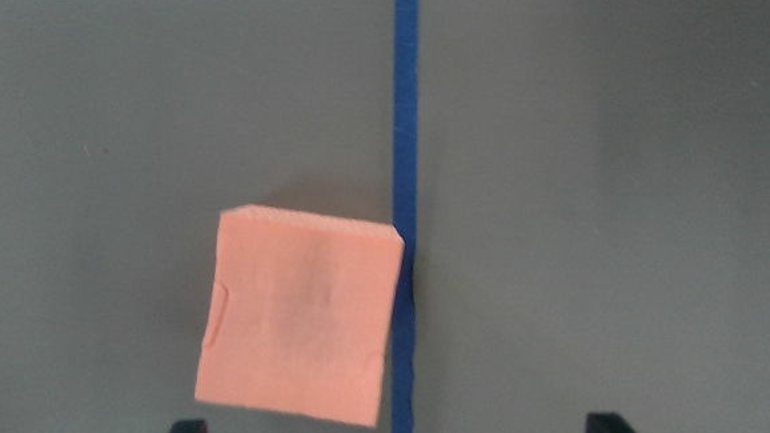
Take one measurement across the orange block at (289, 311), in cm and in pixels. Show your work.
Real size ≈ 5.7 cm
Opposite edges: (212, 300), (388, 327)
Size in pixels = √((388 - 212)² + (327 - 300)²) = 178 px
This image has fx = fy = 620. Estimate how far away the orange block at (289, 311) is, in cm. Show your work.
Distance = focal length · real size / size in pixels = 620 · 5.7 / 178 = 19.9 cm
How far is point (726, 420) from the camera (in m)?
0.262
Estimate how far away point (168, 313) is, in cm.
25.8
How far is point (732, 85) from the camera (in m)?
0.250
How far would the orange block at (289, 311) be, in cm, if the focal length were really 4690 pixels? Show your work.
Distance = focal length · real size / size in pixels = 4690 · 5.7 / 178 = 150.2 cm
